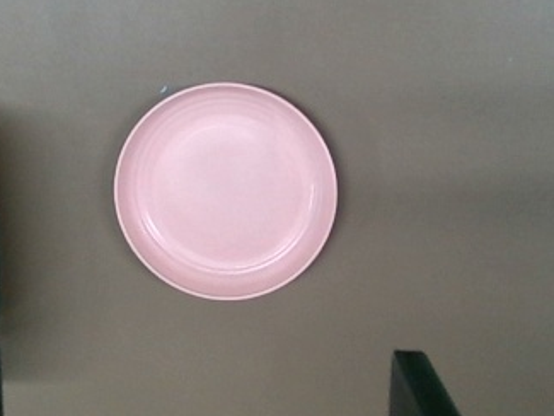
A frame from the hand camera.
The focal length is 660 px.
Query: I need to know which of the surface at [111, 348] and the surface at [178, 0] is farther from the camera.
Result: surface at [111, 348]
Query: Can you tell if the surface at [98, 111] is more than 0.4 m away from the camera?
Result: Yes
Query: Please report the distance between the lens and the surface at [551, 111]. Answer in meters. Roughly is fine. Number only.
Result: 0.59
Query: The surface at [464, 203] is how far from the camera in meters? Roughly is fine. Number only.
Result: 0.61
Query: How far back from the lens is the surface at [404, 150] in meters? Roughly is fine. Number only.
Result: 0.60
